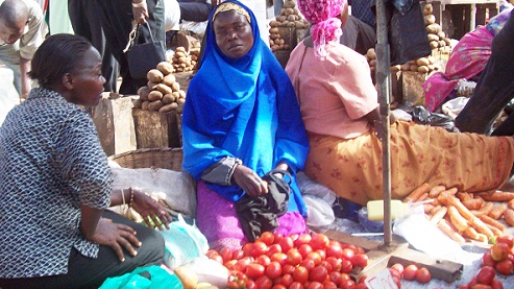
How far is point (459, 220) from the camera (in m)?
3.586
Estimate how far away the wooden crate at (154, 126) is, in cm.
426.2
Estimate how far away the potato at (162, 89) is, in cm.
415.6
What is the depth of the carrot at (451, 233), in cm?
355.5
